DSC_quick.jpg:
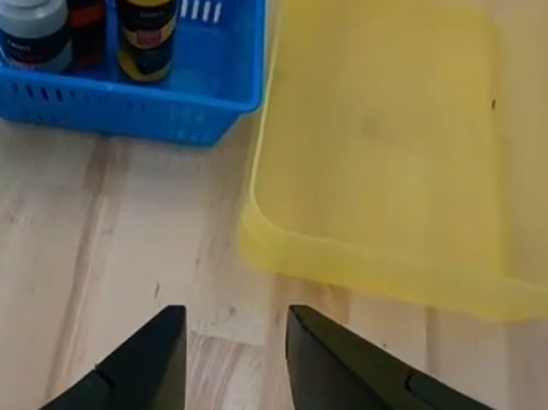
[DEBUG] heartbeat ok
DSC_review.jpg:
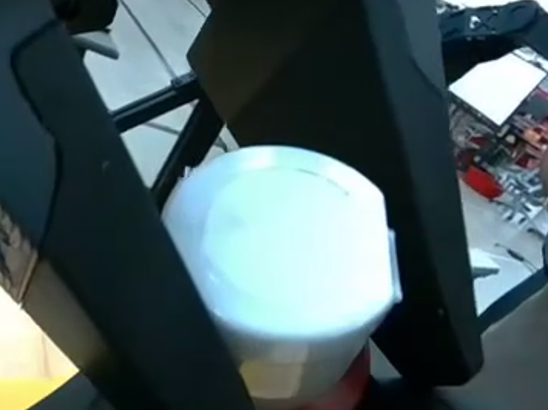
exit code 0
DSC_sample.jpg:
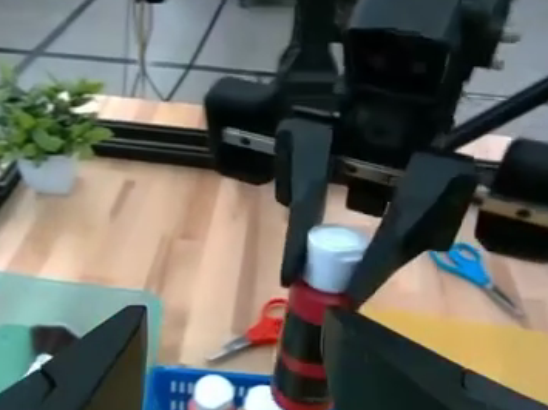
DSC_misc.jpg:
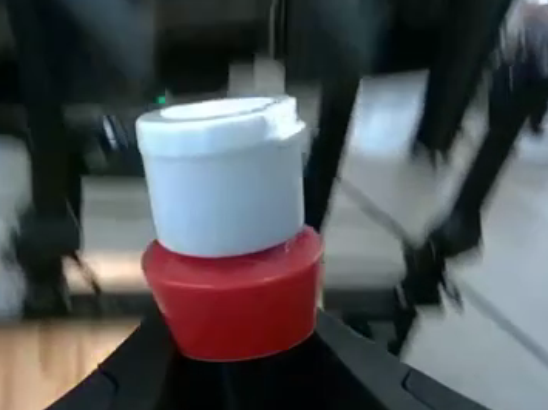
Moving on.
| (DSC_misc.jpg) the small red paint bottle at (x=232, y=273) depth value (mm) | 79 |
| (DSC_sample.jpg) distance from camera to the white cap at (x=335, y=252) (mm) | 219 |
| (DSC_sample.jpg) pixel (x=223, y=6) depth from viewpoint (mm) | 3742 |
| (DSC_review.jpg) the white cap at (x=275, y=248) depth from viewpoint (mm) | 59 |
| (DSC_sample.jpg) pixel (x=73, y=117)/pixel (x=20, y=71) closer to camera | pixel (x=73, y=117) |
